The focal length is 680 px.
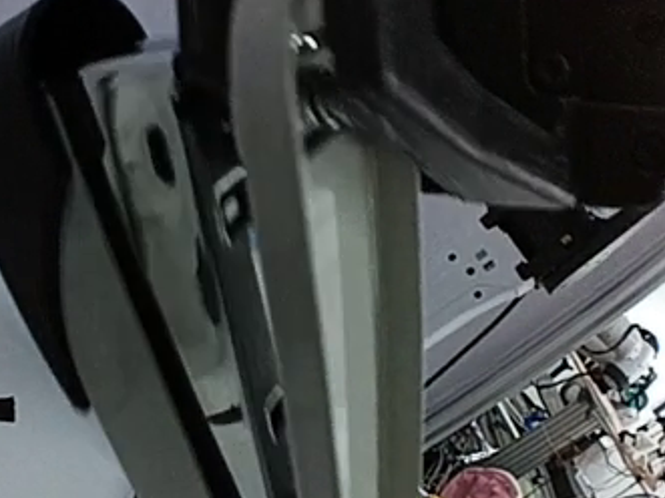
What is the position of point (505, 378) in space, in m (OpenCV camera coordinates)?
(0.204, 0.148, 0.776)

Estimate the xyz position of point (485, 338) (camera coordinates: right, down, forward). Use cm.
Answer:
(17.4, 10.0, 76.2)

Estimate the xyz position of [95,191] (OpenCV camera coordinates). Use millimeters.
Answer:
(-37, -9, 103)

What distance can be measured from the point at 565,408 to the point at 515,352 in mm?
2592

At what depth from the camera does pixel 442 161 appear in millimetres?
103

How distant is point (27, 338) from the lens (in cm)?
54.2

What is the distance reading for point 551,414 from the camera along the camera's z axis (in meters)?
3.166

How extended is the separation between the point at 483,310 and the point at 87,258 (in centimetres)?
42.4

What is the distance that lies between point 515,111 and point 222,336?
6.2cm

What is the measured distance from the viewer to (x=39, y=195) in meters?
0.102

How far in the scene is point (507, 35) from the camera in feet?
0.383

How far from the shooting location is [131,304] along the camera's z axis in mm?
110

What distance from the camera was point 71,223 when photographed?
104 millimetres

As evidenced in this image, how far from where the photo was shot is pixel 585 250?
1.602ft

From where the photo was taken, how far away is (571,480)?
3.431 meters

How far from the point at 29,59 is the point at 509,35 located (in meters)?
0.082
